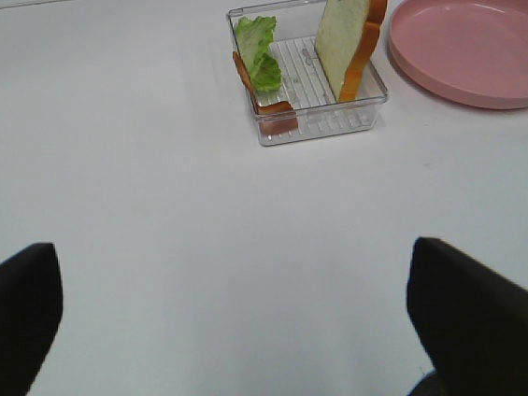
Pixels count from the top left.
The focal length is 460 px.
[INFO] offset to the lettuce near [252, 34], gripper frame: right 27 millimetres / up 12 millimetres / forward 428 millimetres
